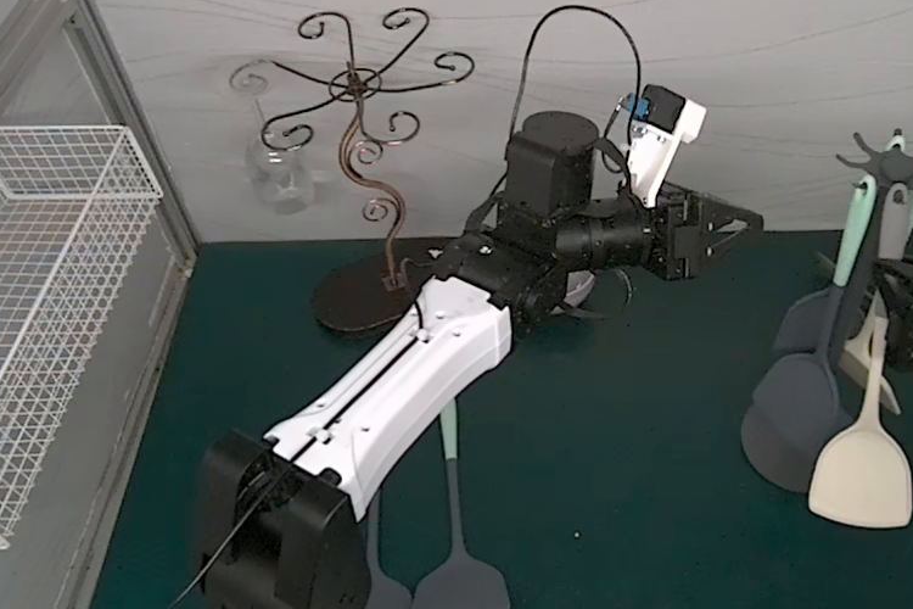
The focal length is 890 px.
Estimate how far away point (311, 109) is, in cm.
89.9
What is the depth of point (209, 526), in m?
0.519
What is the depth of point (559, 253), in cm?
66.5
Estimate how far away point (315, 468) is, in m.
0.507
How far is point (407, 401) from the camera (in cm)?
55.0
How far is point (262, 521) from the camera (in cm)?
54.9
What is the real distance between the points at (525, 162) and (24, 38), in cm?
56.9
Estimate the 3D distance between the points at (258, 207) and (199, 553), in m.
0.611
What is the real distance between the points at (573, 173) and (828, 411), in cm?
38.7
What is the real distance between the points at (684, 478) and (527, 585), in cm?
22.5
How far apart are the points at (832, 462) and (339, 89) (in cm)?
62.8
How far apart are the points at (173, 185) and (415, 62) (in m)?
0.428
